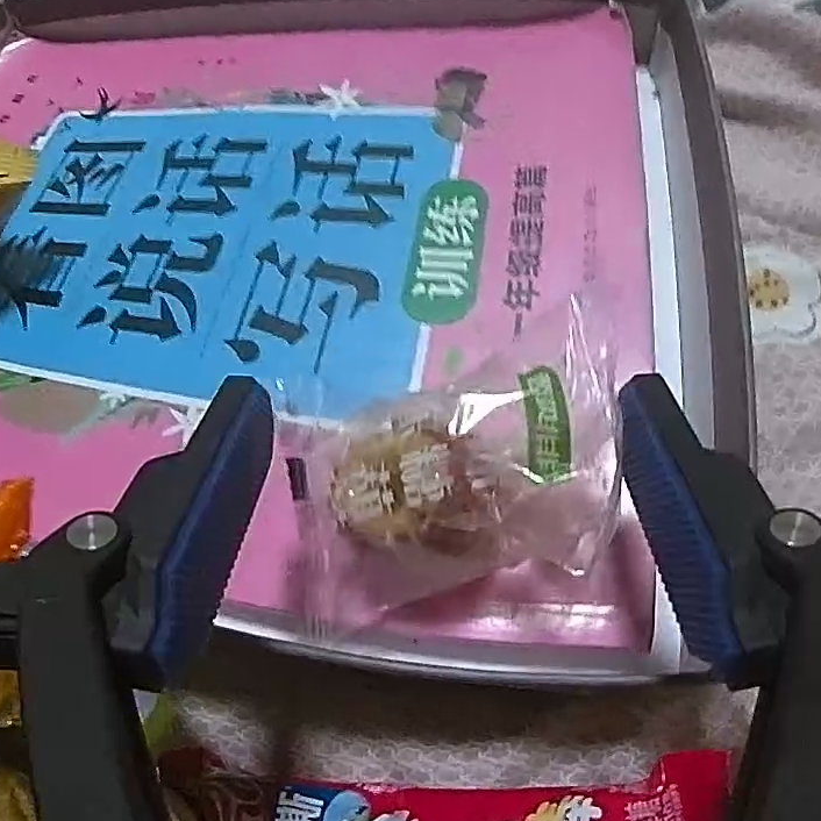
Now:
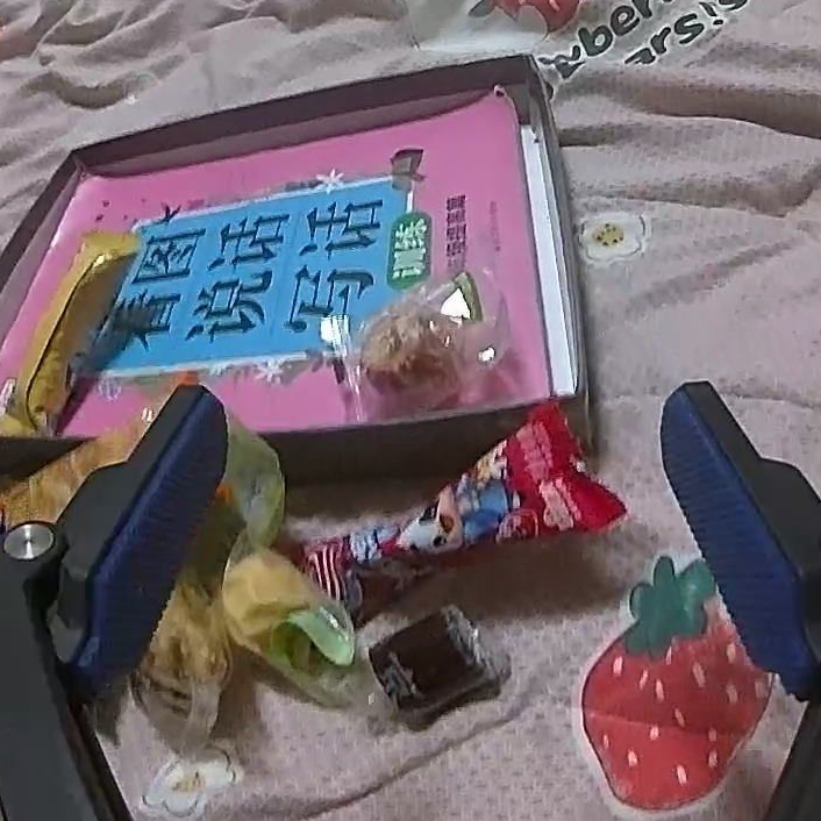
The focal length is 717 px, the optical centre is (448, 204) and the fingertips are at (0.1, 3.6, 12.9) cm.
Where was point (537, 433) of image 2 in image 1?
[665, 803]
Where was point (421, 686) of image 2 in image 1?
out of view
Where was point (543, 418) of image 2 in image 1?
[677, 763]
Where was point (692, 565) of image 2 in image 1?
out of view
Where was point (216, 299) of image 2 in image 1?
[134, 268]
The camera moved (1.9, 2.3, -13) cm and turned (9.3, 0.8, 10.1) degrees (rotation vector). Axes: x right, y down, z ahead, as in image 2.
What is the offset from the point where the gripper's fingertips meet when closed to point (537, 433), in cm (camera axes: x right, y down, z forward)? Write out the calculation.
Match in image 1: (665, 803)
Lens distortion: too large to triangulate
Depth by eye ≈ 18.5 cm
Right of the camera ≈ 2.4 cm
Down from the camera ≈ 6.2 cm
From the fingertips = (right, down, depth) - fingertips = (2.4, 6.2, 18.5) - (0.1, 3.6, 12.9) = (2.3, 2.6, 5.6) cm
Would the fingertips close on that exact spot? no
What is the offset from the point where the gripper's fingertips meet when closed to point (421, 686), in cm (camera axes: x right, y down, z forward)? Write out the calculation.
Match in image 1: out of view, so can't triangulate
Depth by eye ≈ 16.1 cm
Right of the camera ≈ -0.7 cm
Down from the camera ≈ 13.0 cm
From the fingertips = (right, down, depth) - fingertips = (-0.7, 13.0, 16.1) - (0.1, 3.6, 12.9) = (-0.8, 9.4, 3.2) cm
Would the fingertips close on that exact spot? no
